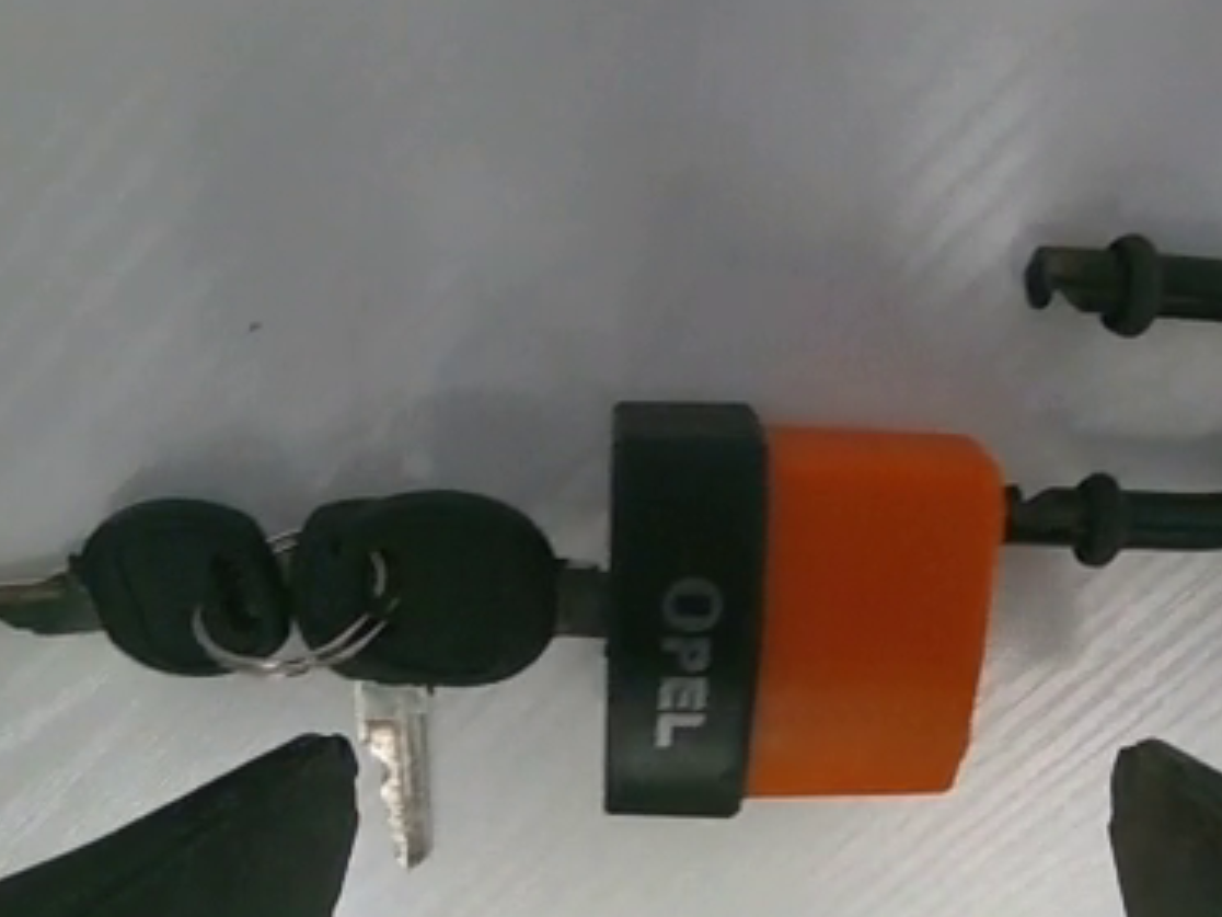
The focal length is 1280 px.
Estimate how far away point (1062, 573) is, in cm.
15.7
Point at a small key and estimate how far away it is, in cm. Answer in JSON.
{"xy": [175, 573], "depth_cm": 14.8}
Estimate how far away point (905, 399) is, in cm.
14.7
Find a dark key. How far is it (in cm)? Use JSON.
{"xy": [454, 566], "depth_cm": 13.7}
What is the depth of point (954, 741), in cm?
14.6
